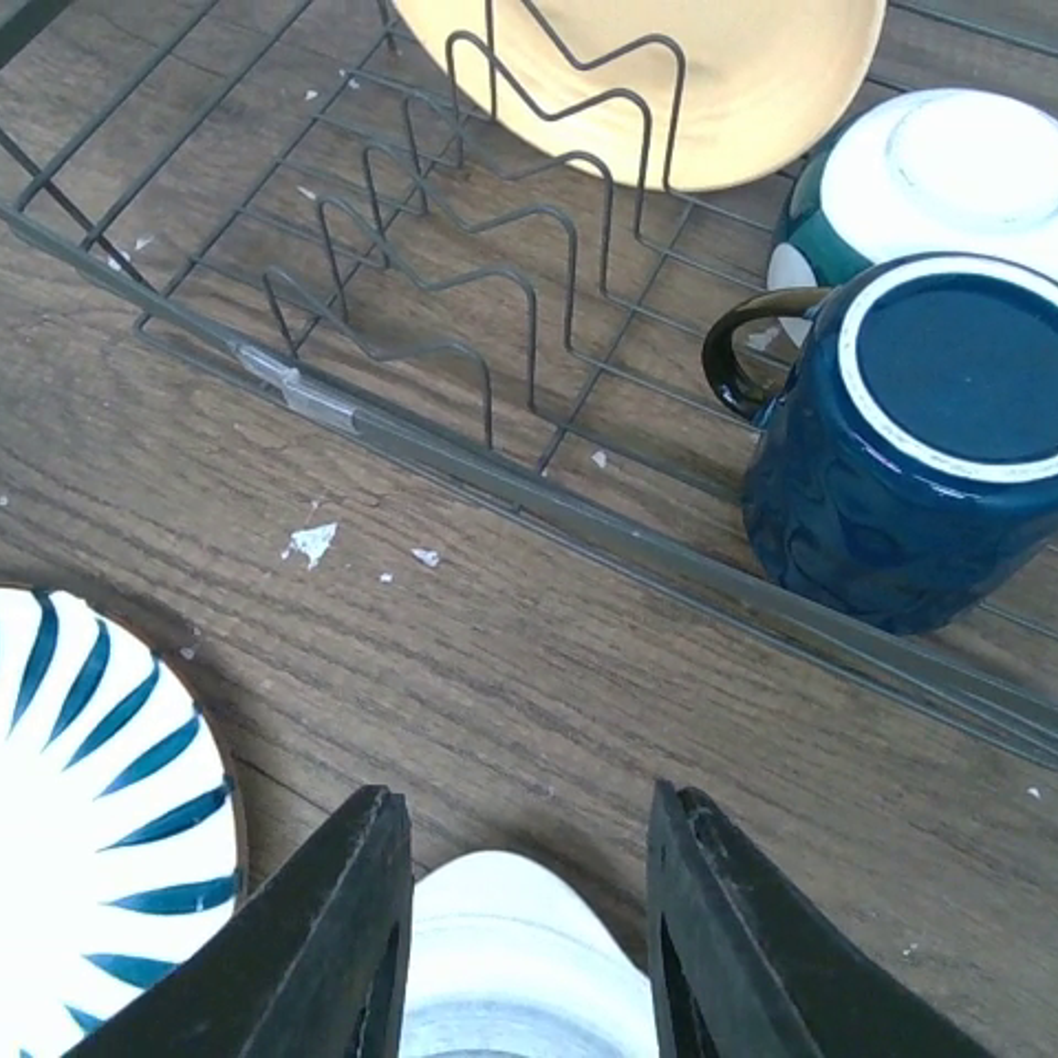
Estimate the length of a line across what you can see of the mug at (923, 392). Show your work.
Real span ≈ 9.8 cm
Opposite edges: (889, 264), (978, 598)
Span in the image = √((978 - 889)² + (598 - 264)²) = 346 px
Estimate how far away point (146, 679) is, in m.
0.287
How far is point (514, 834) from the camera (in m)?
0.278
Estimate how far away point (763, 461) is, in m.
0.270
